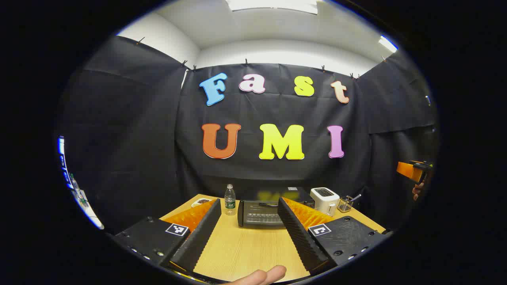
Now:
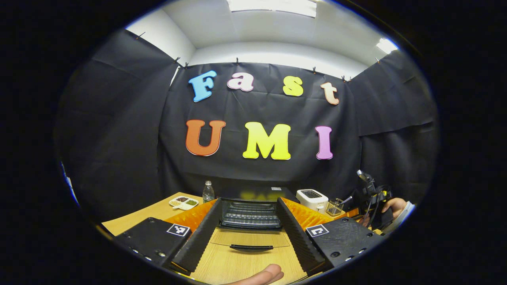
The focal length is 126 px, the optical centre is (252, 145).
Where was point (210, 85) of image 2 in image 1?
[222, 88]
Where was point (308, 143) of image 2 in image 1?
[320, 142]
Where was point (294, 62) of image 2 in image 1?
[303, 61]
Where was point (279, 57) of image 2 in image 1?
[287, 56]
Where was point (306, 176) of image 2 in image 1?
[319, 174]
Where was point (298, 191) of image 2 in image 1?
[312, 190]
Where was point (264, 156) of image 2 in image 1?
[280, 156]
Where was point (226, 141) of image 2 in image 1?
[242, 144]
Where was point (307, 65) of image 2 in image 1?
[316, 64]
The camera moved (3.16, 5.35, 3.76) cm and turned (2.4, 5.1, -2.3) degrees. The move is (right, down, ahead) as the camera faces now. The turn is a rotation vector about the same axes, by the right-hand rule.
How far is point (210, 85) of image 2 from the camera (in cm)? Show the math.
Same point in image 1: (222, 88)
Lens distortion: too large to triangulate
Depth by eye ≈ 91.8 cm
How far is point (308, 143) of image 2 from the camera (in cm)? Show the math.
Same point in image 1: (320, 142)
Lens distortion: too large to triangulate
Depth by eye ≈ 85.8 cm
